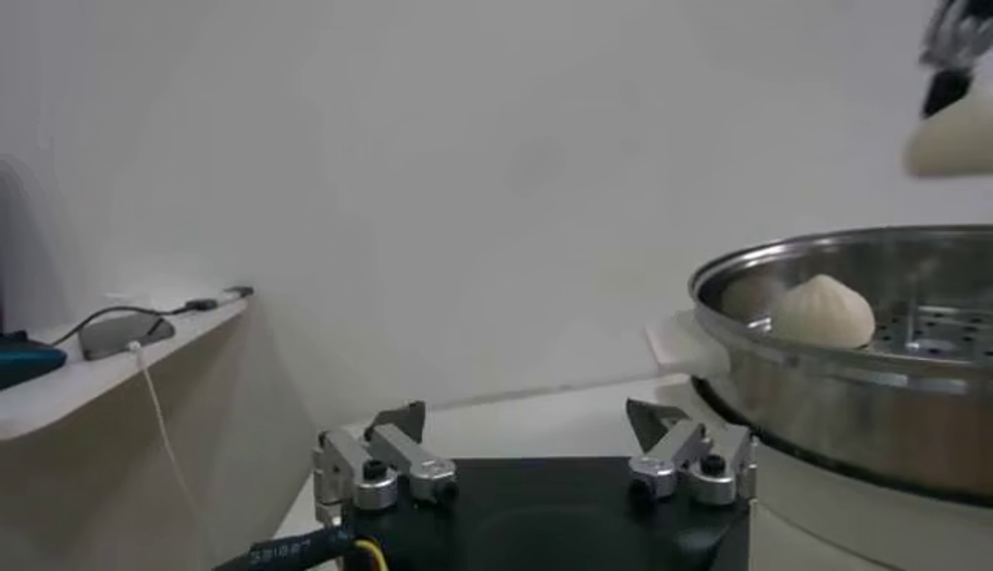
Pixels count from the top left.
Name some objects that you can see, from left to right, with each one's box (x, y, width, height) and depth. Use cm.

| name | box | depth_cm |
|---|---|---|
| white wall shelf | [0, 299, 247, 142] | 41.5 |
| teal object | [0, 340, 67, 49] | 47.7 |
| white charging cable | [127, 341, 90, 227] | 82.0 |
| metal steamer pot | [649, 225, 344, 281] | 23.9 |

